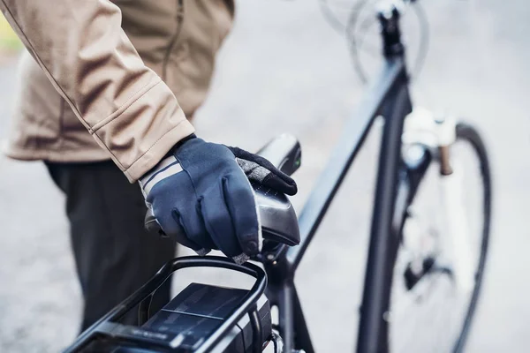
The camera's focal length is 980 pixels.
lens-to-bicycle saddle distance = 1.0 m
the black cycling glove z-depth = 1.0 m
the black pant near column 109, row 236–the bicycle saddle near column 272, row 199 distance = 0.4 m
